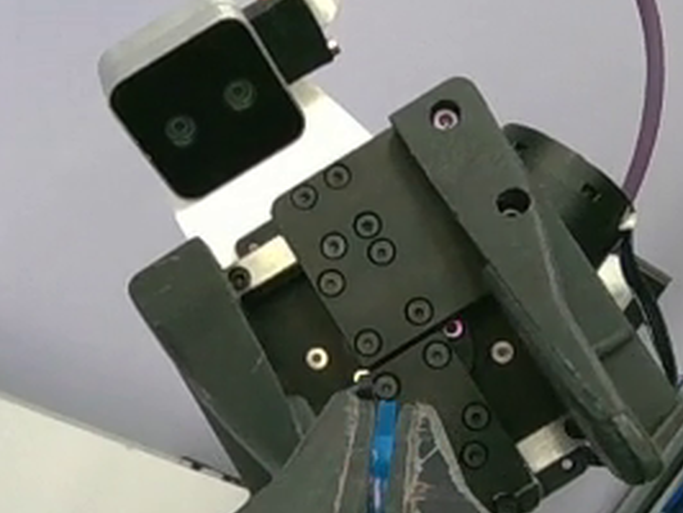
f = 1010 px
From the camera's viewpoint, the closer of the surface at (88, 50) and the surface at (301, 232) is the surface at (301, 232).
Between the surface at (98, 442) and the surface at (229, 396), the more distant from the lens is the surface at (98, 442).
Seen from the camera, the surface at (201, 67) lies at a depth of 0.267 meters.
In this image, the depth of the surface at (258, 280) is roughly 0.261 meters.
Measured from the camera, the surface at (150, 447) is 0.935 meters away.
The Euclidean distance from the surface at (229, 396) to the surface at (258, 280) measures 0.044 meters.
